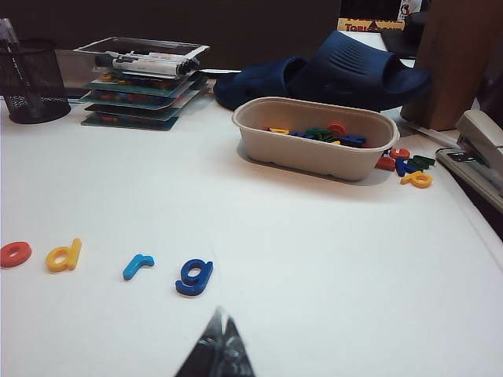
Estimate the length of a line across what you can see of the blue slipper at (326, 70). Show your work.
Actual size ≈ 26.8 cm
Opposite edges: (243, 70), (427, 71)
Size in the image = √((427 - 243)² + (71 - 70)²) = 184 px
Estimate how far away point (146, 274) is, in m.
0.28
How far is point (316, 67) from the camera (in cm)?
48.1
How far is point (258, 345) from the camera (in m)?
0.24
